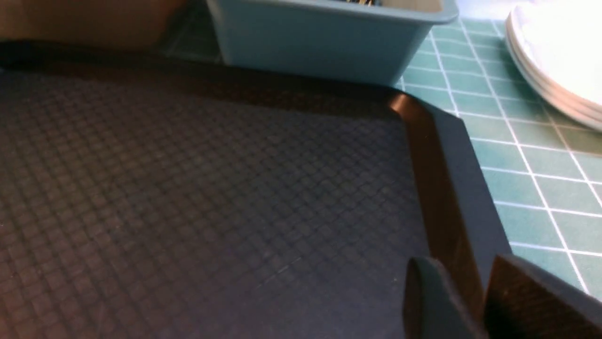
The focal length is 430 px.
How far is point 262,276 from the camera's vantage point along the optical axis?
0.251 meters

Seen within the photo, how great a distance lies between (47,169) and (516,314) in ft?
0.992

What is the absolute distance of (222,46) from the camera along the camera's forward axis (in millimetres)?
390

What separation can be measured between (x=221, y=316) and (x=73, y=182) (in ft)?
0.472

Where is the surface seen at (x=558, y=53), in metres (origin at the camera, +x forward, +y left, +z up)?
(0.482, -0.280, 0.139)

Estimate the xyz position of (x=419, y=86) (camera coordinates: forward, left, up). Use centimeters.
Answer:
(44.2, -11.3, 9.3)

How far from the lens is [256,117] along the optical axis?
0.365m

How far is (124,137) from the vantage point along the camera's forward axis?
326 mm

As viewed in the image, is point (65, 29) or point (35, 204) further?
point (65, 29)

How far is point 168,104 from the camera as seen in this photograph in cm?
36.3

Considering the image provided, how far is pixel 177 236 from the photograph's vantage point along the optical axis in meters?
0.264

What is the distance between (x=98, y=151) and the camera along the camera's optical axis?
1.020ft

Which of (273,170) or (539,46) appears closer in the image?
(273,170)

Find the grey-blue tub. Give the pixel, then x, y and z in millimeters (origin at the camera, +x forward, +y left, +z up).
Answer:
(320, 42), at (368, -9, 116)

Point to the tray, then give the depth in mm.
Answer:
(442,155), 311 mm

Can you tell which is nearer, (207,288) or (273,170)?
(207,288)

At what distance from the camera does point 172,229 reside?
0.879 ft

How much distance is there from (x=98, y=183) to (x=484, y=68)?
41.5 cm

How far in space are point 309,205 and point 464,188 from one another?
104mm
